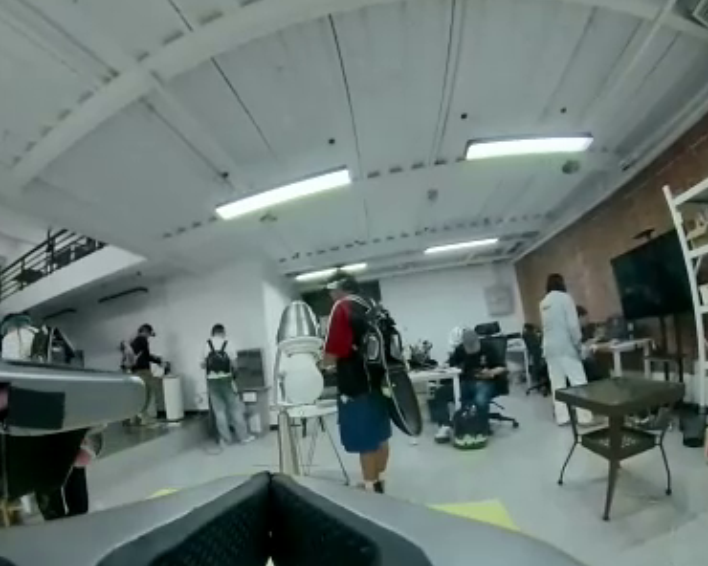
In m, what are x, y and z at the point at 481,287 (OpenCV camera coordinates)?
(2.516, 0.047, 5.804)

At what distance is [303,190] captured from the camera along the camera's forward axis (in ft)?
8.210

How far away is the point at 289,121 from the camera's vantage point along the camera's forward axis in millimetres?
2230

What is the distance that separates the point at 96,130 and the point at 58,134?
0.305 meters

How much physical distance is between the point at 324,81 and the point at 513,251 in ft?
17.334

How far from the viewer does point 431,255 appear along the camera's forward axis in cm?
559.1

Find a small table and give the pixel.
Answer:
[619,429]

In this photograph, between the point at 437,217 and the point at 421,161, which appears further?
the point at 437,217

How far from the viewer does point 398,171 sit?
10.715 feet

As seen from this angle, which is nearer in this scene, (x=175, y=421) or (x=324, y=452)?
(x=324, y=452)

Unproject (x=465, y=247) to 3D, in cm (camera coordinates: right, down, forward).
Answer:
(210.5, -68.5, 558.8)

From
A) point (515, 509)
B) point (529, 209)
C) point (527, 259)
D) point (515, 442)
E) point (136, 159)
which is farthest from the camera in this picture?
point (527, 259)

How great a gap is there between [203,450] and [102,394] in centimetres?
394.0

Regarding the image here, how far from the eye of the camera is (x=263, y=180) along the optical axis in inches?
113.42

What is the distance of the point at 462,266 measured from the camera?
5.872m

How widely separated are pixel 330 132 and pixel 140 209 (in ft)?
7.160

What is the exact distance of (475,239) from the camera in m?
5.122

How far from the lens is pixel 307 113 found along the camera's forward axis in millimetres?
2202
